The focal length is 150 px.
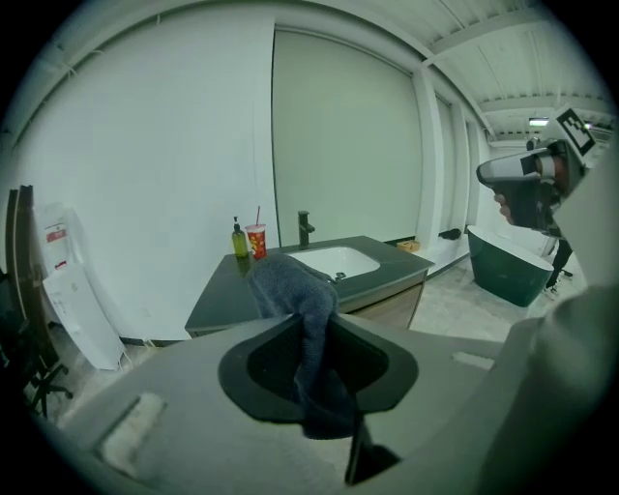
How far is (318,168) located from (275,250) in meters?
0.658

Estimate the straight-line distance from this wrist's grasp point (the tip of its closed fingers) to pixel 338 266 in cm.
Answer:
57.8

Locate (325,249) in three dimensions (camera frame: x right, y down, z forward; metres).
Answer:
(0.073, 0.030, 0.688)

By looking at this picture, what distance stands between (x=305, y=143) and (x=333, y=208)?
501mm

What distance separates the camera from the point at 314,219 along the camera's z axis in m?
1.055

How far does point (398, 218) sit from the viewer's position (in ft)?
4.291

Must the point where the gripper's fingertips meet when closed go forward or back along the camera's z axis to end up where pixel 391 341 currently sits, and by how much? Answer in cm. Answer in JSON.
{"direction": "back", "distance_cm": 5.3}

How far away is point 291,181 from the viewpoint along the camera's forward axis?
0.926 m

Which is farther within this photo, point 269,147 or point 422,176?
point 422,176

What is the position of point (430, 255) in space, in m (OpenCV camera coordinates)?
(1.372, 0.138, 1.377)

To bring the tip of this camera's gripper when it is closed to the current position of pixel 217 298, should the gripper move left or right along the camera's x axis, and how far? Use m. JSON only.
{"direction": "left", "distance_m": 0.260}

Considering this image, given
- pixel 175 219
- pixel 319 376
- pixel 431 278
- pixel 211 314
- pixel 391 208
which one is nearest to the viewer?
pixel 319 376

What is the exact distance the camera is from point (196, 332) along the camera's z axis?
25.3 cm

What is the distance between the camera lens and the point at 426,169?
1184 millimetres

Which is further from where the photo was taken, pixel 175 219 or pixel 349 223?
pixel 349 223

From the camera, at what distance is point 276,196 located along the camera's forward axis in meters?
0.913

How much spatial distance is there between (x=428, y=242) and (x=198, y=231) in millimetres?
1984

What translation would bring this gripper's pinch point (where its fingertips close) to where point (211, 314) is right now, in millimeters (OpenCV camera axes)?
(-239, 113, 173)

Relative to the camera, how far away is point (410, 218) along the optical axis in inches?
53.74

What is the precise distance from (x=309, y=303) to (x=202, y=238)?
81.8cm

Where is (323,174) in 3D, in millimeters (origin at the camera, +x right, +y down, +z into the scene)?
(96, -490, 972)

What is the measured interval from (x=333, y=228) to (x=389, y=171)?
73.6 cm

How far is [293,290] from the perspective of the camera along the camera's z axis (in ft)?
0.340

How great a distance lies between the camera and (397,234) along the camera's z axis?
1360 millimetres

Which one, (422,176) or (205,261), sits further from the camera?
(422,176)

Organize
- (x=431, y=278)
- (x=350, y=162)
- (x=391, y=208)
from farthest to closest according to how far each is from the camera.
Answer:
1. (x=431, y=278)
2. (x=391, y=208)
3. (x=350, y=162)

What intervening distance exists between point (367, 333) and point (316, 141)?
1.115 metres
